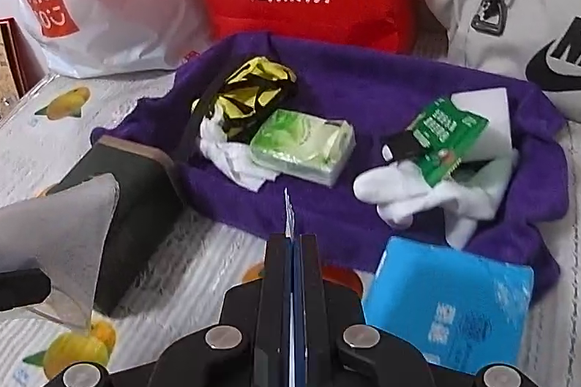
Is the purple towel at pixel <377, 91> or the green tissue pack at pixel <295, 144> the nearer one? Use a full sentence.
Depth-wise, of the purple towel at pixel <377, 91> and the green tissue pack at pixel <295, 144>, the nearer is the green tissue pack.
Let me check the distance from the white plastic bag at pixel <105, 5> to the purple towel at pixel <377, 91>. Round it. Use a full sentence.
The segment joining the white plastic bag at pixel <105, 5> and the purple towel at pixel <377, 91> has a length of 30 centimetres.
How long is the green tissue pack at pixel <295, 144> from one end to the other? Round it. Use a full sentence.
In the real world, the longest dimension of the green tissue pack at pixel <295, 144> is about 8 centimetres.
